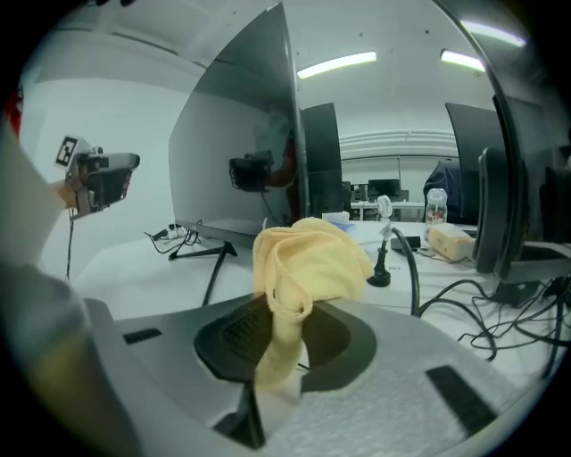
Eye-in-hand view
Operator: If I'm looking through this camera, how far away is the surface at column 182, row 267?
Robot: About 1.1 ft
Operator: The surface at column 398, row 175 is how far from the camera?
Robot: About 7.8 ft
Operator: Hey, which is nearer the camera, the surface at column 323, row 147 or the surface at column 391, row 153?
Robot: The surface at column 323, row 147
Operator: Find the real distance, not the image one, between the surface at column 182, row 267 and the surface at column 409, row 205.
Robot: About 9.5 ft
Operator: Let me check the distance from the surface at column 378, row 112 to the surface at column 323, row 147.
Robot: About 10.7 ft
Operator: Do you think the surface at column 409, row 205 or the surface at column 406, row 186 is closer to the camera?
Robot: The surface at column 409, row 205
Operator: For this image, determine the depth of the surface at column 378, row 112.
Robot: About 6.6 ft
